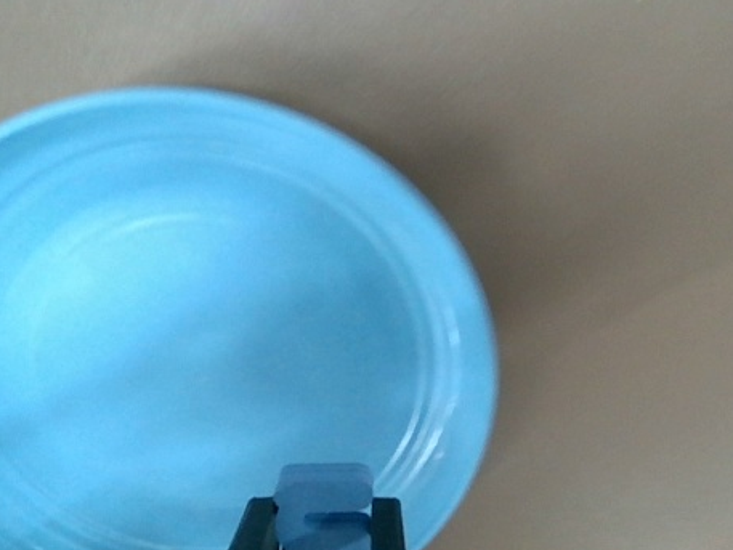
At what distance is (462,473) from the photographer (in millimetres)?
215

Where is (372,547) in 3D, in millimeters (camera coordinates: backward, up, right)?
(-133, -59, 1)

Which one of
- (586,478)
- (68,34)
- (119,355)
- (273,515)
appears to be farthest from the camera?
(586,478)

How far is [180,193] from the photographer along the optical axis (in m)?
0.19

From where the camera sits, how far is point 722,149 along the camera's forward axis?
0.21 metres

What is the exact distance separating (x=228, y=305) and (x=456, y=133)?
93 mm

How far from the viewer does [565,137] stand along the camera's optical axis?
206 mm

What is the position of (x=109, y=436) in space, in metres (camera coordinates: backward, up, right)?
(-0.217, -0.058, -0.091)

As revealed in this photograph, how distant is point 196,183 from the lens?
191 millimetres

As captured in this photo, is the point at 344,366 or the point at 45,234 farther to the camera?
the point at 344,366

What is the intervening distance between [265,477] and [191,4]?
16.2cm

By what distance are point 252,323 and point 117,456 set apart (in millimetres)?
71

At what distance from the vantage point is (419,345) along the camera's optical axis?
21.3cm

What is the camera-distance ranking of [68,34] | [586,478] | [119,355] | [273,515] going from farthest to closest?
1. [586,478]
2. [119,355]
3. [68,34]
4. [273,515]

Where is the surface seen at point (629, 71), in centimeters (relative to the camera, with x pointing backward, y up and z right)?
(-20.1, 6.5, 8.4)

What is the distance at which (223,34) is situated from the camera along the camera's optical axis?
185mm

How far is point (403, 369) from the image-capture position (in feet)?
0.71

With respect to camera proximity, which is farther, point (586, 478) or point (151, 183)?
point (586, 478)

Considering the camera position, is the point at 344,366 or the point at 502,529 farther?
the point at 502,529

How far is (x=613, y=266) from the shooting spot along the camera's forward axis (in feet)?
0.73

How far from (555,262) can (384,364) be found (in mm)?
71

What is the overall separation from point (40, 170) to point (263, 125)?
0.07 metres

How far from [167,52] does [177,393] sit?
112 millimetres
